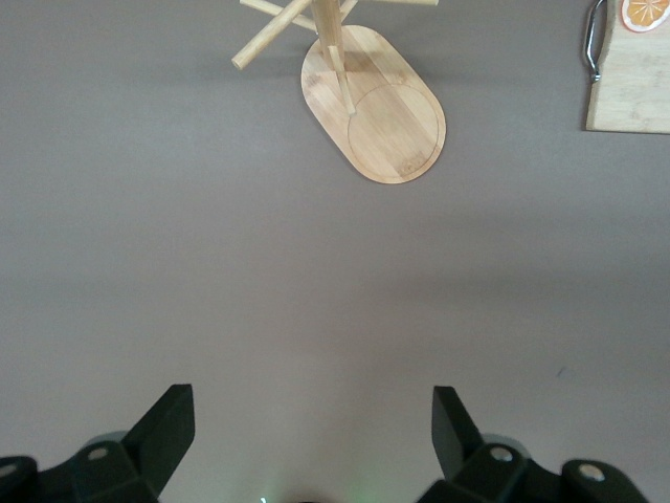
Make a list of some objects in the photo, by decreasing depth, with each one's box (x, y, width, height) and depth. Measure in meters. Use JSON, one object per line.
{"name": "wooden mug rack", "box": [232, 0, 214, 183], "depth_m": 0.527}
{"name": "wooden cutting board", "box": [586, 0, 84, 133], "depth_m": 0.512}

